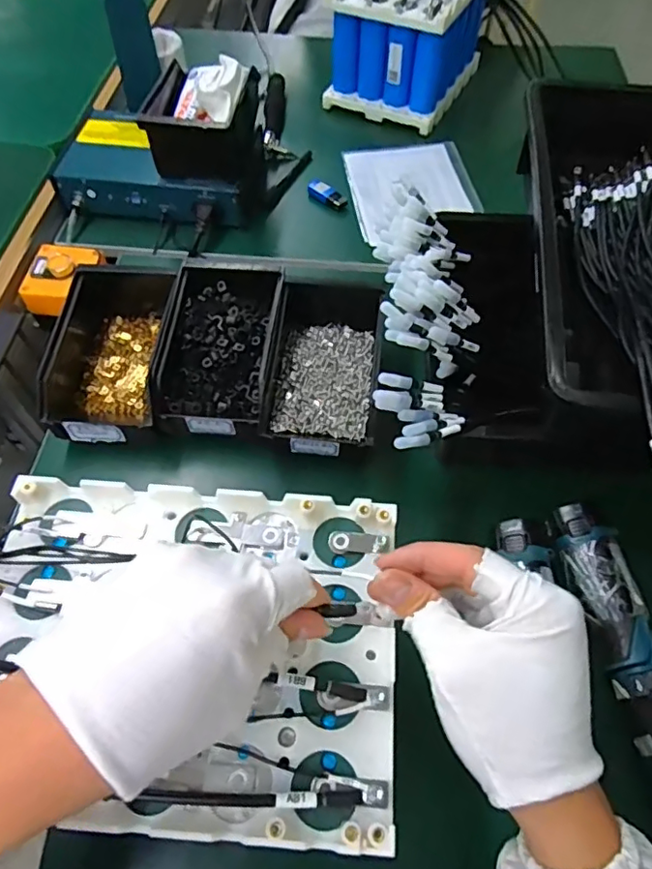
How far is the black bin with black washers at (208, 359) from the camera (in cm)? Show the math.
Edge pixels: (229, 267), (197, 433)
Actual size ≈ 16.7 cm
Size in pixels = √((229 − 197)² + (433 − 267)²) = 169 px
Focal length ≈ 560 px
Depth = focal length × actual size ÷ size in pixels = 560 × 16.7 ÷ 169 = 55.3 cm
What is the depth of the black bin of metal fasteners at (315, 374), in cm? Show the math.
Edge pixels: (339, 284), (339, 446)
Actual size ≈ 16.0 cm
Size in pixels = 446 − 284 = 162 px
Depth = focal length × actual size ÷ size in pixels = 560 × 16.0 ÷ 162 = 55.3 cm
